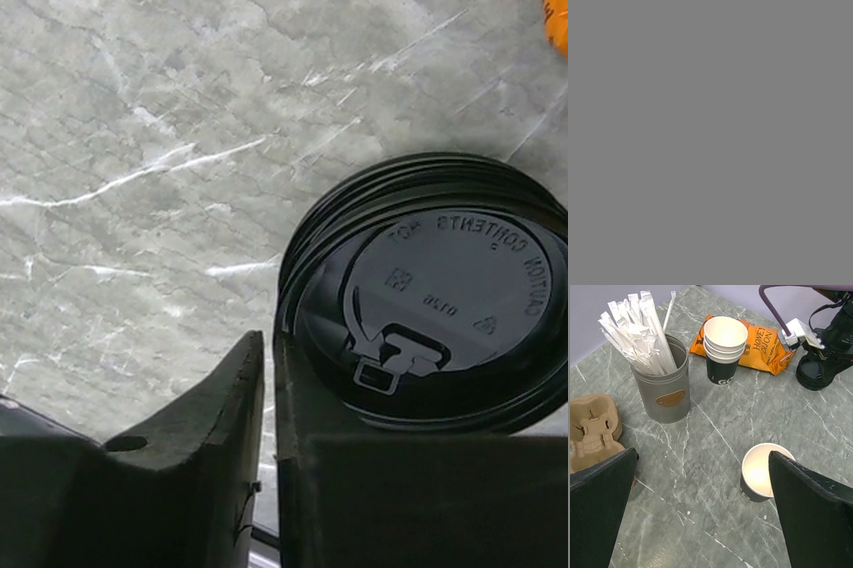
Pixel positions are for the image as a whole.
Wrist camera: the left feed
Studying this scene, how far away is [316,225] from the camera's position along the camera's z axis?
0.505ft

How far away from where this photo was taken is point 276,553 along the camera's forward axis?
0.349 m

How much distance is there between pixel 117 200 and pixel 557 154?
138 mm

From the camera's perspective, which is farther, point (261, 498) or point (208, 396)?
point (261, 498)

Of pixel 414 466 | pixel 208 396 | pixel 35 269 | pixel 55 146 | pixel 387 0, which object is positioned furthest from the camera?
pixel 35 269

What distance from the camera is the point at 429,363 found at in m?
0.175

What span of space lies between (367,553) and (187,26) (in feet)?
0.470

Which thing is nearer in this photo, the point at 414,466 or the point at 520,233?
the point at 414,466

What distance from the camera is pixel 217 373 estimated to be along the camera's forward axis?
0.372 feet

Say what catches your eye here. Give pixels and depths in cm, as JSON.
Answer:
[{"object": "top lid", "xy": [452, 302], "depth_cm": 16.1}]

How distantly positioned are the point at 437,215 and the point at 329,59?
5.1 centimetres

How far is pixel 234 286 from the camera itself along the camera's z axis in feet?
0.662

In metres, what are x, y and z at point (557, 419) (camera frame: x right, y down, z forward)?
(0.118, 0.058, 0.232)

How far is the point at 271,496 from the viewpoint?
11.92 inches

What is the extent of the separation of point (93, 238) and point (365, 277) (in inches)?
3.93

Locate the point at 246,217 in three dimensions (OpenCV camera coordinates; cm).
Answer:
(-1.2, -2.2, 18.2)

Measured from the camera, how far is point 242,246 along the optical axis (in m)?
0.189

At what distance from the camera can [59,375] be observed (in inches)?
9.84
